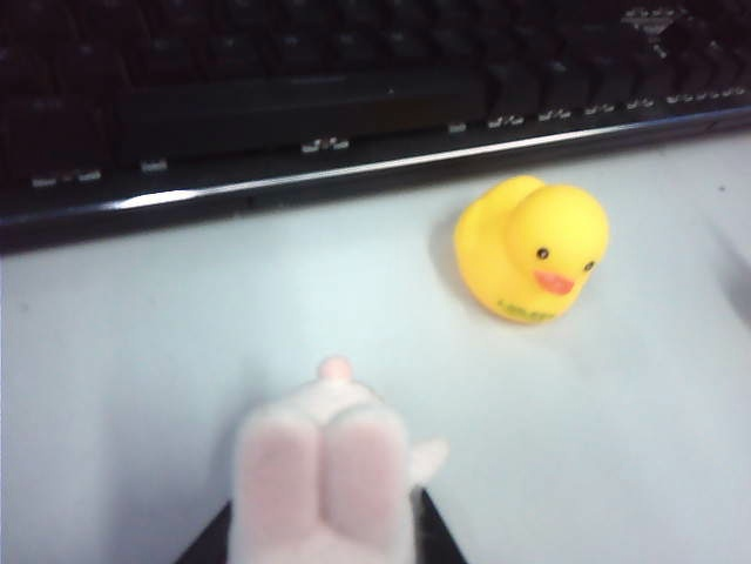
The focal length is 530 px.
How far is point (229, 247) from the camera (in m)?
0.162
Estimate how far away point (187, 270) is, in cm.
15.3
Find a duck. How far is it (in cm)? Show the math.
Location: (530, 240)
Edge pixels: (486, 307), (564, 184)
Span in pixels = √((564 − 486)² + (307 − 184)²) = 146 px
Physical span ≈ 4.3 cm
Distance = focal length × physical span / span in pixels = 530 × 4.3 / 146 = 15.6 cm
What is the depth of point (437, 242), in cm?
18.6
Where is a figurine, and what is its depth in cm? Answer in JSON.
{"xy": [330, 470], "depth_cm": 8.5}
